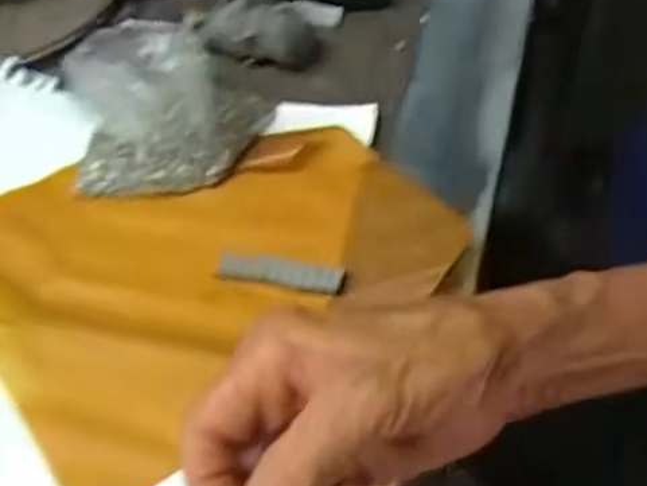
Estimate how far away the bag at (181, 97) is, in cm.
37.2
